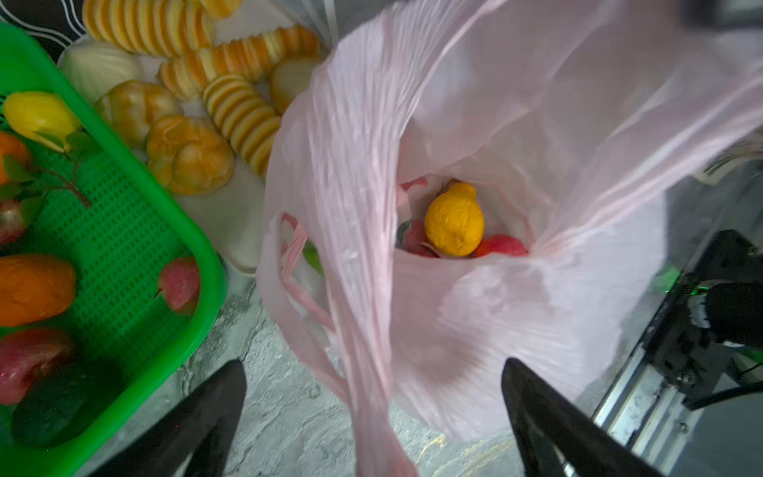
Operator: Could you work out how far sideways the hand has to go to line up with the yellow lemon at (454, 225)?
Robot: Right: 8.9cm
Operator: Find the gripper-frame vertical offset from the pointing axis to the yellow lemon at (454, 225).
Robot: Down: 4.2cm
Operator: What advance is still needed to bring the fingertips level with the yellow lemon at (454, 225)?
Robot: ~19.3cm
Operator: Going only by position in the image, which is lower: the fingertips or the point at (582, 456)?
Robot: The point at (582, 456)
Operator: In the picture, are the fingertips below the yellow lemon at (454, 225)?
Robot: Yes
